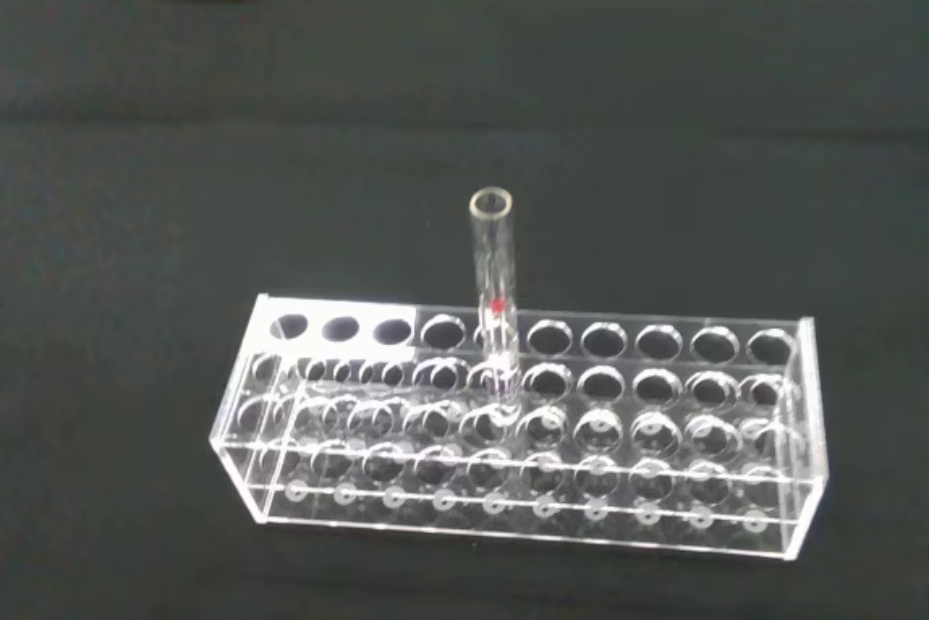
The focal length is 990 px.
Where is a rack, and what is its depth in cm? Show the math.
Pixel: (513, 437)
Edge pixels: (225, 390), (822, 432)
Size in the image = sqrt((822 - 225)^2 + (432 - 390)^2) = 598 px
Real size: about 24.8 cm
Depth = focal length * real size / size in the image = 990 * 24.8 / 598 = 41.1 cm
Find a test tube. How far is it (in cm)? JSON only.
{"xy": [496, 293], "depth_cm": 40.4}
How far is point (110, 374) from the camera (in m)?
0.527
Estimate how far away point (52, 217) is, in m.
0.599
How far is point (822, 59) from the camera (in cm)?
64.8
